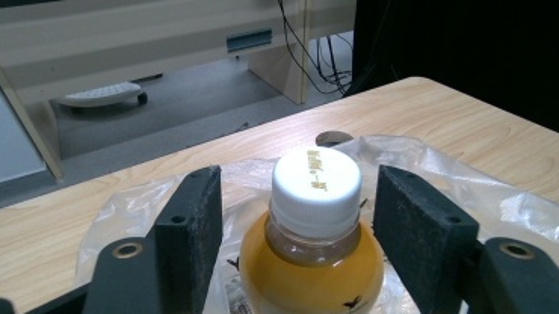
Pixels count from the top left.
### Would you mind estimating how wide the white cap is?
2.8cm.

### What's the camera's distance to the white cap?
10.7cm.

### What distance separates the bottle at [311, 272] from the white cap at [316, 172]?
3.5cm.

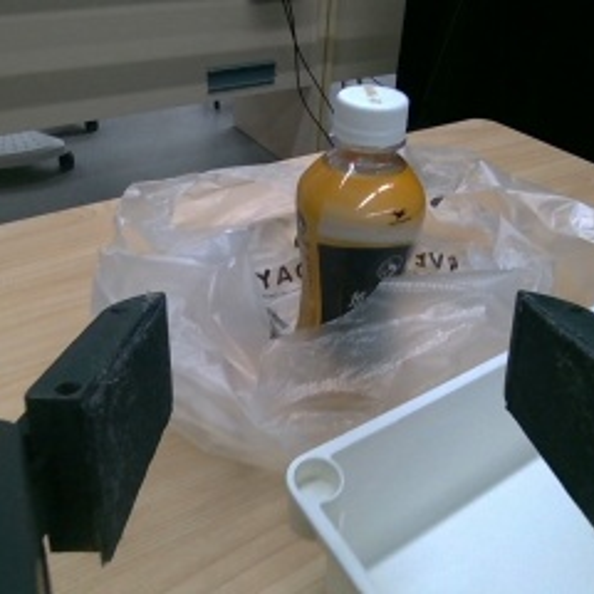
### What's the camera's distance to the white cap?
20.8cm.

### What distance separates the bottle at [360, 191] from the white cap at [370, 112]?
3.1cm.

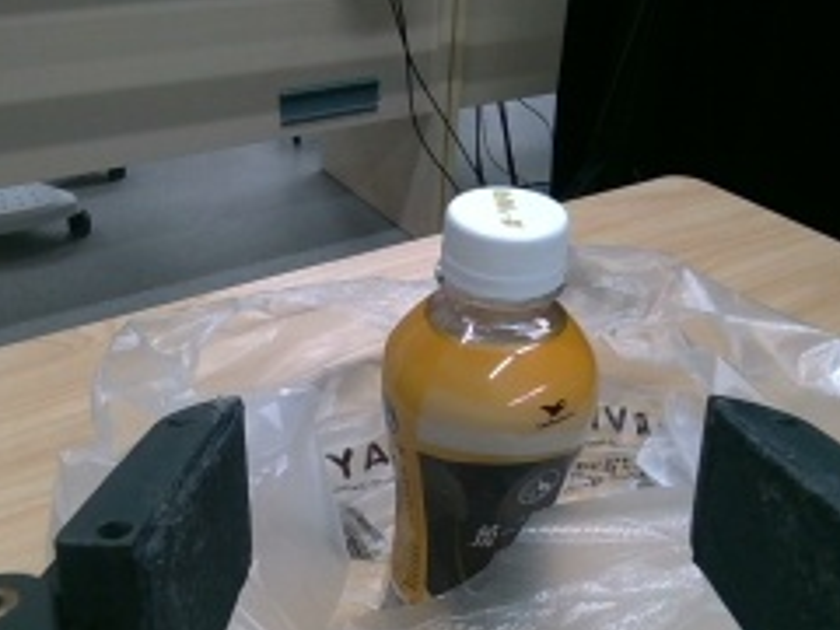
### What's the camera's distance to the bottle?
18.4cm.

### What distance separates the white cap at [505, 236] from the bottle at [491, 362]?
3.1cm.

